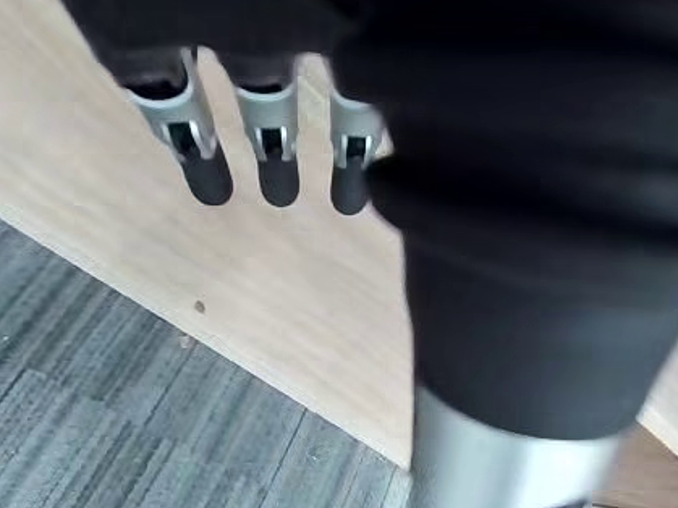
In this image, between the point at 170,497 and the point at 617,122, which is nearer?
the point at 617,122

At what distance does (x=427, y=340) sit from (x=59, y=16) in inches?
24.60

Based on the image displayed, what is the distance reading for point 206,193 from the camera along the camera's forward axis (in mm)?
184

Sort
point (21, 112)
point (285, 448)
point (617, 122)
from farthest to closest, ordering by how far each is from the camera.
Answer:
1. point (285, 448)
2. point (21, 112)
3. point (617, 122)

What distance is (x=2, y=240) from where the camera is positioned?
0.52 meters

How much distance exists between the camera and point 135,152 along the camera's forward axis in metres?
0.55

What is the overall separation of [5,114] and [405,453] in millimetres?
628

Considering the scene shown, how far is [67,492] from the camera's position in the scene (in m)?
0.50

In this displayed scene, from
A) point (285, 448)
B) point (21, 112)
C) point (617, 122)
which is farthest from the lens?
point (285, 448)

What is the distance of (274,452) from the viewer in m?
0.62

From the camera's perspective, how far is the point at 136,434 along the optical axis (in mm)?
544

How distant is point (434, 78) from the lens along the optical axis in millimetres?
48

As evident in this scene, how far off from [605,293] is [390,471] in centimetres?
74.2

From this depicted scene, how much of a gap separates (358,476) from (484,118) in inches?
28.28

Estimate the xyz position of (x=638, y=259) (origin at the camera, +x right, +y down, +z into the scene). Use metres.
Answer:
(0.029, 0.001, 0.046)

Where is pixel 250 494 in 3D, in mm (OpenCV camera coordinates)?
(-113, 304, 596)

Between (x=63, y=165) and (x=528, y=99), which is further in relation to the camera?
(x=63, y=165)

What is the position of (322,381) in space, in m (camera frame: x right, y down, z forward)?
(-0.021, 0.164, 0.620)

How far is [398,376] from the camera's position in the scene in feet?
2.24

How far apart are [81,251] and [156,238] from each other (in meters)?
0.07

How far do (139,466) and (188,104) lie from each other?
53.4 centimetres

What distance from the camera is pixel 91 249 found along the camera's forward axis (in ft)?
1.69

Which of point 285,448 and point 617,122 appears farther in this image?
point 285,448
